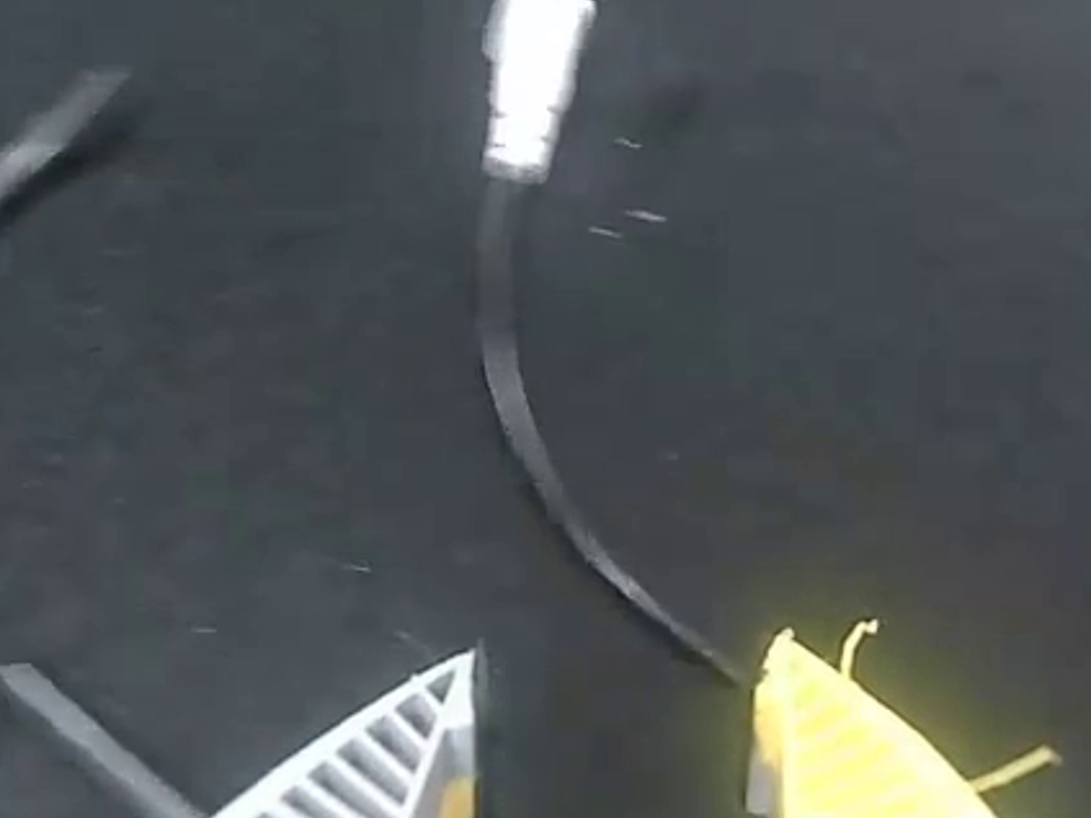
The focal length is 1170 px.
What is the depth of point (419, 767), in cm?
10.5
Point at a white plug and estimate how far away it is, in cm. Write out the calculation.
Location: (540, 19)
Edges: (486, 51), (573, 74)
Size in pixels = √((573 - 486)² + (74 - 51)²) = 90 px
Real size ≈ 2.0 cm
Depth = focal length × real size / size in pixels = 1170 × 2.0 / 90 = 26.0 cm
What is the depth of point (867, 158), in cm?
28.1
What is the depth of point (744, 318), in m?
0.249
